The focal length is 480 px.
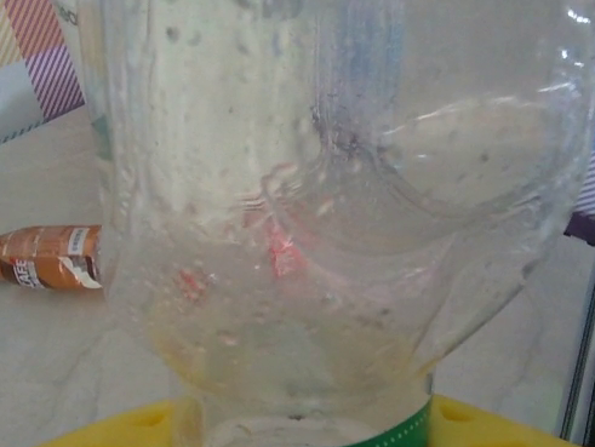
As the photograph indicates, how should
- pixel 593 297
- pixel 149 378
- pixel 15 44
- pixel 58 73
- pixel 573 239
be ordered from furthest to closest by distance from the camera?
pixel 58 73
pixel 15 44
pixel 573 239
pixel 593 297
pixel 149 378

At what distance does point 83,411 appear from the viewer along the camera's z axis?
365 mm

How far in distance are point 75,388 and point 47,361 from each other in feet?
0.126

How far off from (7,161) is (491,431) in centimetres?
66.5

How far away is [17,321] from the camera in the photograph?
422mm

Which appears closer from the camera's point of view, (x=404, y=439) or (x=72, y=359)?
(x=404, y=439)

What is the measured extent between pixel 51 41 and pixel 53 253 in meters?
0.385

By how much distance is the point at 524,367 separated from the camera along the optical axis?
0.426m

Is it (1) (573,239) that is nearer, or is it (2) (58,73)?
(1) (573,239)

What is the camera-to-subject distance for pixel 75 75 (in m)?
0.711

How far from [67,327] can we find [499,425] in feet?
1.401

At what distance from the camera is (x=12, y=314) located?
427 mm

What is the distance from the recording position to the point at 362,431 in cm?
6.4

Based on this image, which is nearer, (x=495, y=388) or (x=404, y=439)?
(x=404, y=439)

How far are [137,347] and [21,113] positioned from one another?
0.434 m

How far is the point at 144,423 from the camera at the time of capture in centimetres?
7.5

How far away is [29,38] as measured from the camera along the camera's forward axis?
2.068ft

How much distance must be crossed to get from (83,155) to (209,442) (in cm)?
62.1

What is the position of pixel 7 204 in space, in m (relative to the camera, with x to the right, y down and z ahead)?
(-0.330, -0.022, 0.537)

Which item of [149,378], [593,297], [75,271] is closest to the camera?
[149,378]

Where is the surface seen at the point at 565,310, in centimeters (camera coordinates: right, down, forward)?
(27.3, 8.9, 48.1)

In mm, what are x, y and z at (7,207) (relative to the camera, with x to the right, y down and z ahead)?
(-327, -18, 531)

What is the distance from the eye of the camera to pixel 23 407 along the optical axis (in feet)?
1.193
